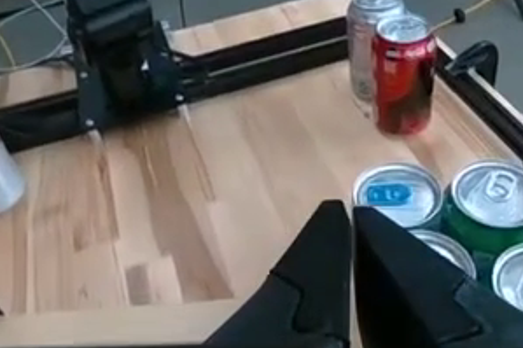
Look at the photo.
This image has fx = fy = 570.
Operator: If I push the silver can at (376,4) from its right side, will it move away from the centre or toward the centre of the photo?
Robot: toward the centre
Operator: Suppose another picture is butted against this photo's right edge. Is the silver can at (376,4) nearer that shared border than the opposite edge?
Robot: yes
Operator: With the camera held level facing north, which way from centre lies the red can at (404,46), west or east?
Robot: east
